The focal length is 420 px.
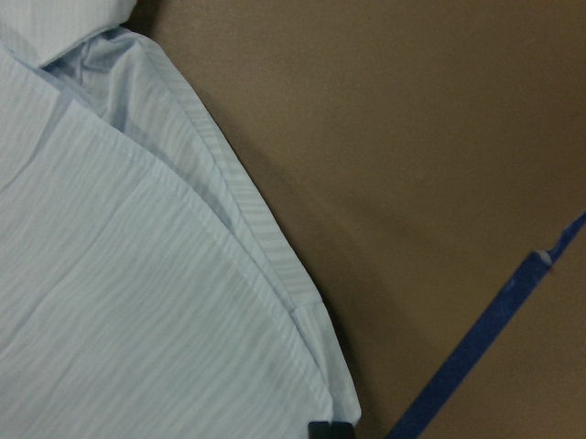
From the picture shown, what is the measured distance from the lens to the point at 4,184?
0.707 ft

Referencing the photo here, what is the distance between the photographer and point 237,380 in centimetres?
18.1

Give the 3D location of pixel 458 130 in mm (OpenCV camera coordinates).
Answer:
(71, -38, 183)

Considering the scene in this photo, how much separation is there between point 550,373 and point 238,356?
0.128 m

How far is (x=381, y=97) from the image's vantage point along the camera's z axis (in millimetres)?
190

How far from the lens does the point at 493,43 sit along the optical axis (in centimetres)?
18.4

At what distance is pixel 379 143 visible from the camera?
0.189 metres

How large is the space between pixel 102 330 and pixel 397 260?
0.142 m

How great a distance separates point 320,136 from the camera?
194 mm

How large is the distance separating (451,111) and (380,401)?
129 millimetres

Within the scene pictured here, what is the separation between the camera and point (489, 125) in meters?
0.181

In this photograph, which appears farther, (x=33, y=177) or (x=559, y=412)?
(x=33, y=177)

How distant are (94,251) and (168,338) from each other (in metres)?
0.056

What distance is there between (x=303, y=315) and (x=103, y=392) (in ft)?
0.349

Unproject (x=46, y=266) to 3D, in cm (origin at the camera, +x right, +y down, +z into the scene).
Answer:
(-12.2, 2.4, 20.9)

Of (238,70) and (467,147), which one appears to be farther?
(238,70)

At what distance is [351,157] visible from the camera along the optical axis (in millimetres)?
190

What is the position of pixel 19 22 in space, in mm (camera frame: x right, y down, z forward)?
(-146, -105, 225)

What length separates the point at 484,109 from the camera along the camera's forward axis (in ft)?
0.597

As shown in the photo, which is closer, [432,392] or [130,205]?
[432,392]

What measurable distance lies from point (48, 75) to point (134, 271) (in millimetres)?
113
